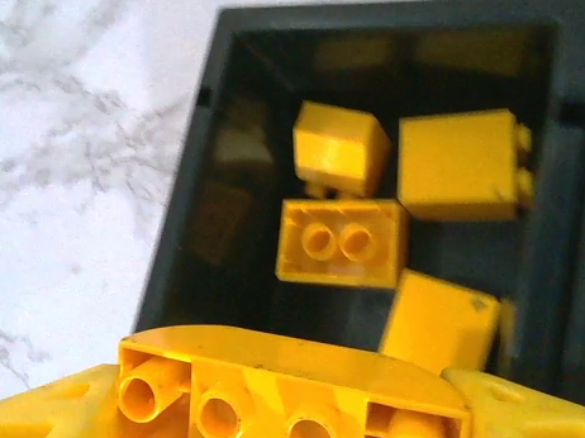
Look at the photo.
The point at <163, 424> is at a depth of 85mm.
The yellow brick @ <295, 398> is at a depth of 77mm.
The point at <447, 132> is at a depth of 178mm.
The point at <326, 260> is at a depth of 200mm.
